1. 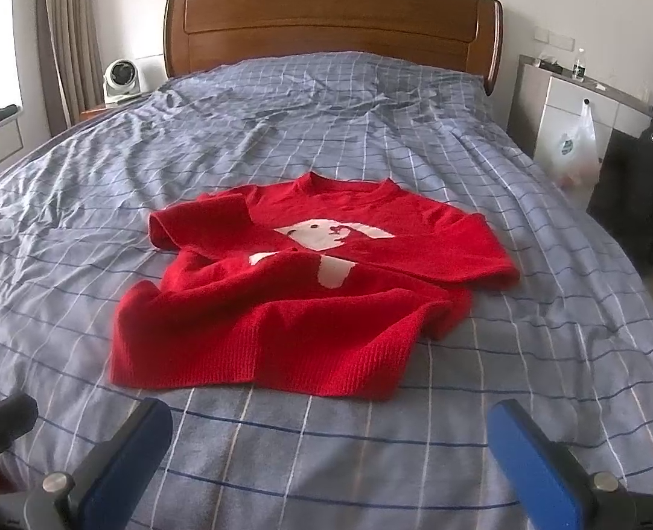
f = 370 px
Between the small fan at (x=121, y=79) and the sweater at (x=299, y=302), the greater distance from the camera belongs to the small fan.
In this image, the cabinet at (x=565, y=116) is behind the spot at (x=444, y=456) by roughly 1.064 metres.
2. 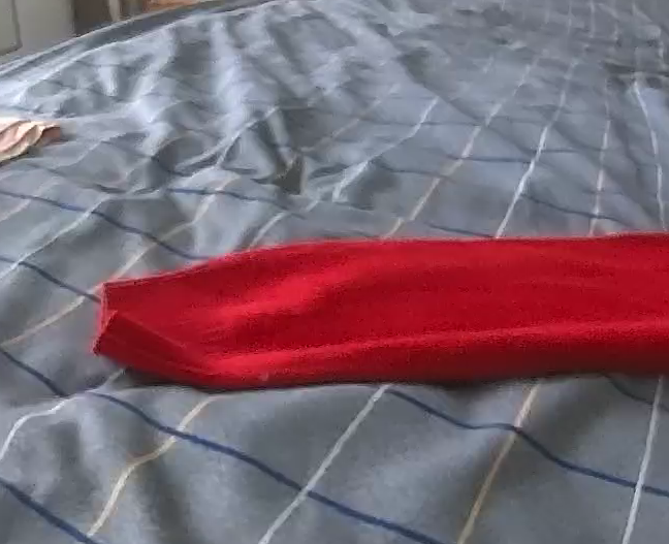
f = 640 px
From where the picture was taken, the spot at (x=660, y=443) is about 0.195 metres away.
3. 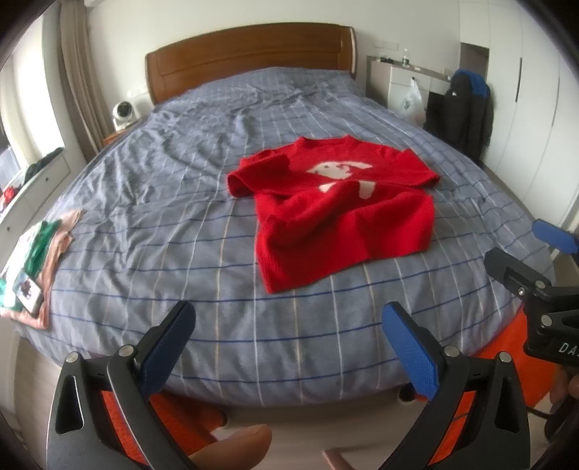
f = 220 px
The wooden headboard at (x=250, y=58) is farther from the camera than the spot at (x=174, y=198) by 0.852 metres.
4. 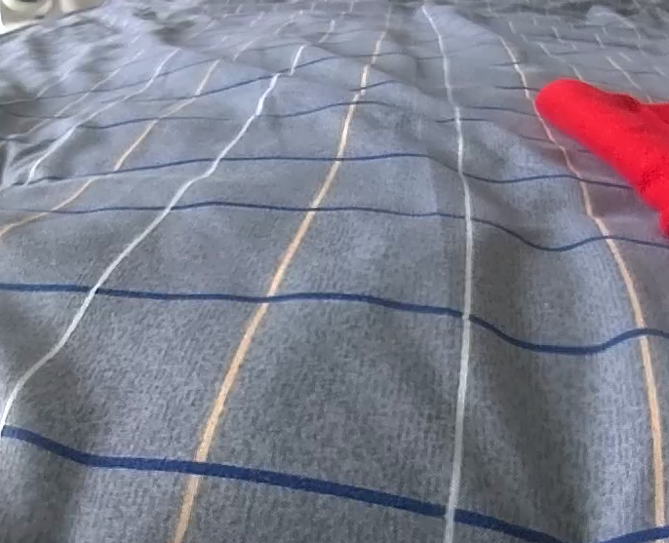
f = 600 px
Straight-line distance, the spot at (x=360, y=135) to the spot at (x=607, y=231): 0.110 metres.
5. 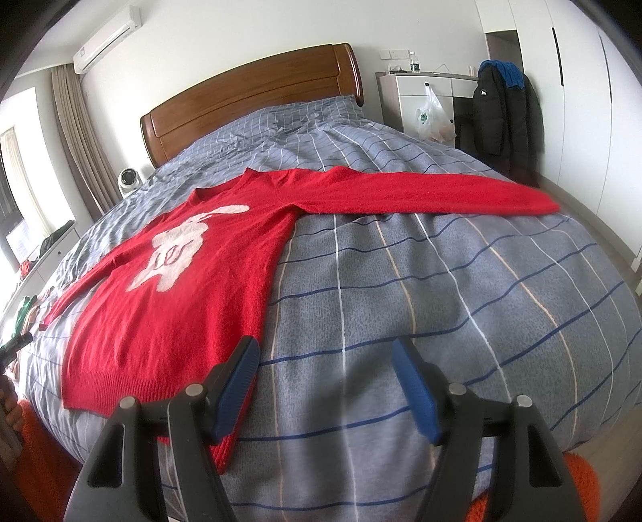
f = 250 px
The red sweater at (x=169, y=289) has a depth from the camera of 0.225 metres.
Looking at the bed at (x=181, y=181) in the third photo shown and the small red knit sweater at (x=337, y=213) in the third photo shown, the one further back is the bed.
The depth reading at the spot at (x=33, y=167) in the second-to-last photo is 0.255 metres.
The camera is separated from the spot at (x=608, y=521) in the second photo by 0.167 metres.
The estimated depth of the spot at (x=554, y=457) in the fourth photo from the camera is 0.098 metres.
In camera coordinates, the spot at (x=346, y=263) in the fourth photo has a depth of 0.155 metres.
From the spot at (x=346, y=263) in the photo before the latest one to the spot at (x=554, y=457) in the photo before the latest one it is 0.076 metres.
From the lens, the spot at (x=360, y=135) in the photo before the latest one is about 0.247 metres away.
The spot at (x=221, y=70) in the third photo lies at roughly 1.299 metres from the camera.
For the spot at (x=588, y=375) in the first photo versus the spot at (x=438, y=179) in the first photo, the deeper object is the spot at (x=438, y=179) in the first photo.
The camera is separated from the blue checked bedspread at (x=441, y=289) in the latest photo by 0.170 metres.
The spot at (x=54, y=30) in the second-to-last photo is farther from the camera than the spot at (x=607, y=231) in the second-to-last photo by 0.512 metres.
